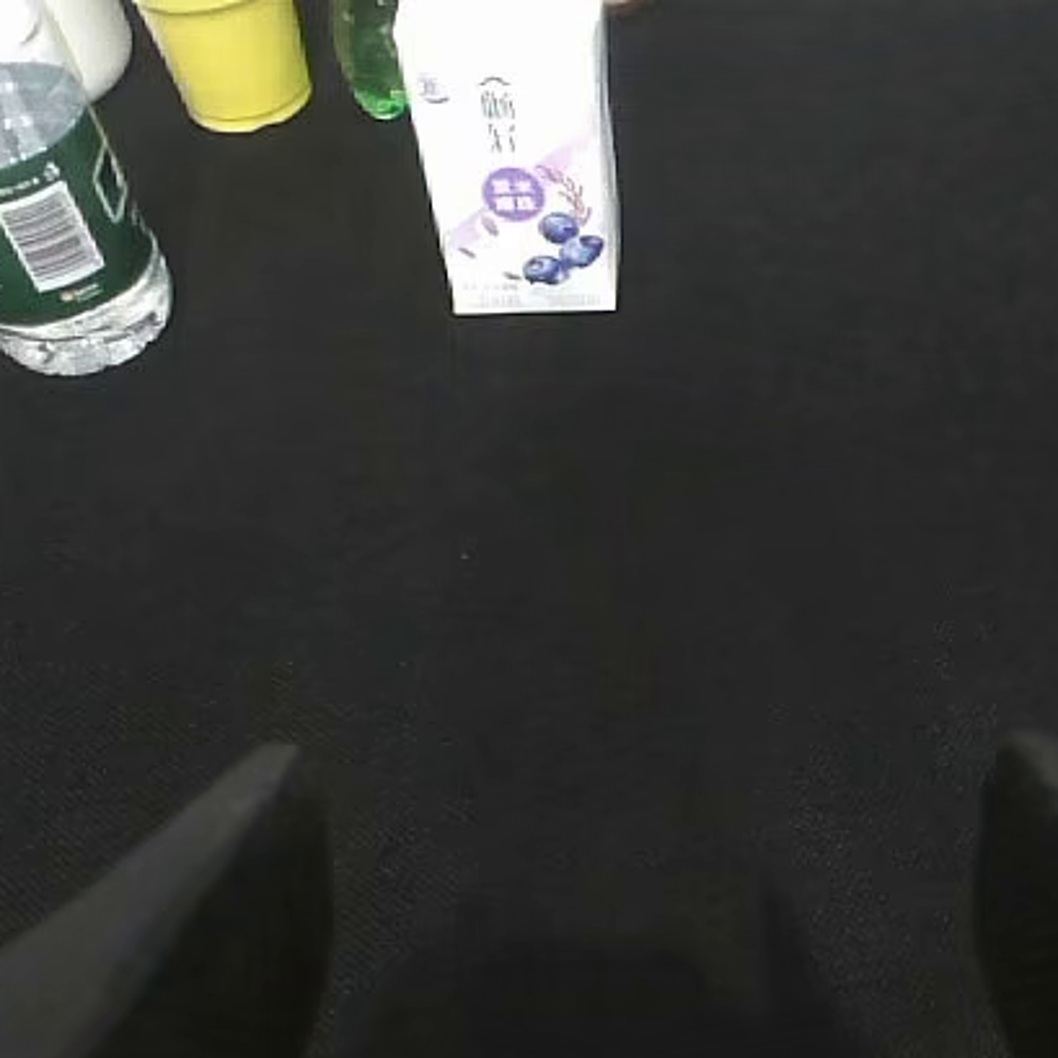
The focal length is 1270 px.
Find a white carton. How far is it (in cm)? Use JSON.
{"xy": [516, 161], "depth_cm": 35.4}
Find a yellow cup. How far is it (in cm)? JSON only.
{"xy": [234, 58], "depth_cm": 44.3}
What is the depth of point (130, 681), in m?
0.317
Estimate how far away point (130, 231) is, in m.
0.373
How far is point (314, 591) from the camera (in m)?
0.331
